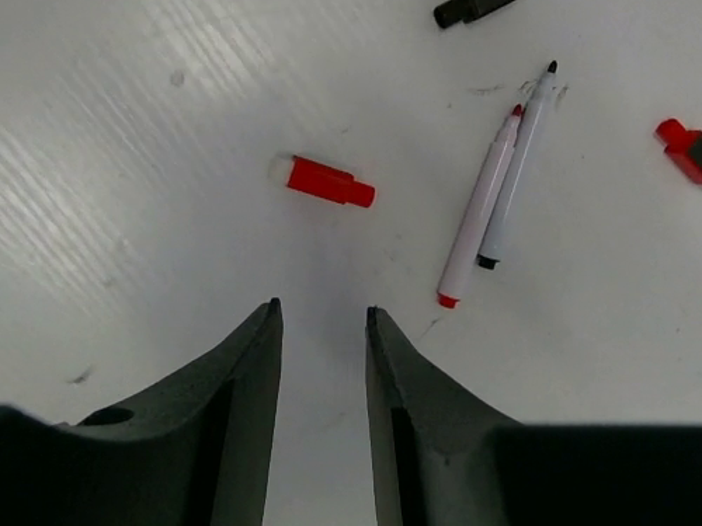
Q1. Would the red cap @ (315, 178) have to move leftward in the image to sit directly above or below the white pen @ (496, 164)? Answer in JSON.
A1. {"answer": "no"}

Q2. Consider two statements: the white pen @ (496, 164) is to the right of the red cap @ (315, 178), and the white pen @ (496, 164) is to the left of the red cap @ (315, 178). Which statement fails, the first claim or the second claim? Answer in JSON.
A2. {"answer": "the second claim"}

